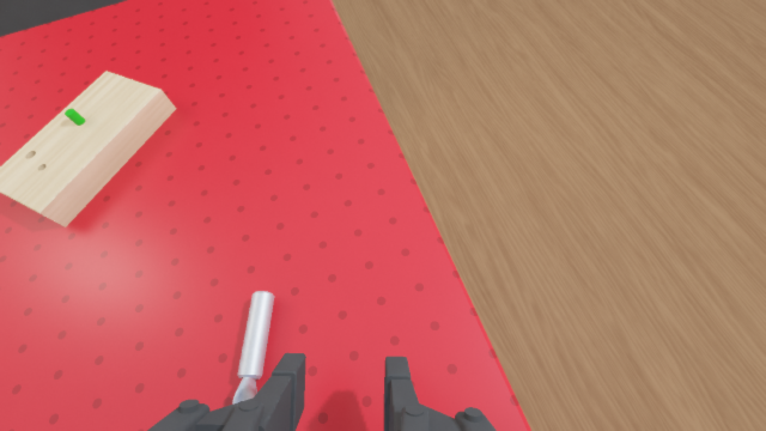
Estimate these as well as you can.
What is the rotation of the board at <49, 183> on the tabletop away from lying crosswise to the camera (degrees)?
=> 64 deg
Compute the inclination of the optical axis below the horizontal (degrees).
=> 61 deg
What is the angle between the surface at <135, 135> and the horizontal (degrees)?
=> 90 deg
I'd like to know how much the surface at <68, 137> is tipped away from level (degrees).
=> 0 deg
